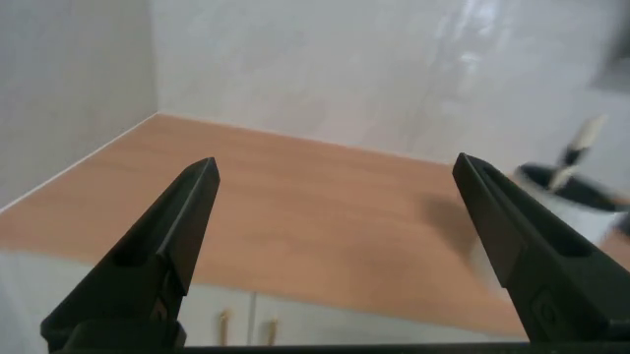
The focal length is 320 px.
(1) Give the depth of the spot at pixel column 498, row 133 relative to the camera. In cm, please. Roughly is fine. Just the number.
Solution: 95
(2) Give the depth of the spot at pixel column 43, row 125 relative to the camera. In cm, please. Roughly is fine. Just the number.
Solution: 59
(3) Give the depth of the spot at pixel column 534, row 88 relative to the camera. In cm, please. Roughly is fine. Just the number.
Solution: 88
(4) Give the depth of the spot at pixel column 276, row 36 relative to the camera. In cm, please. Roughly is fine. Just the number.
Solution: 86
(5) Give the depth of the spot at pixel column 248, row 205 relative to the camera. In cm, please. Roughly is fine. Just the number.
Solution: 65
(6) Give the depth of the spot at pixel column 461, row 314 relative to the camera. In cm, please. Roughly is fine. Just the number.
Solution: 49
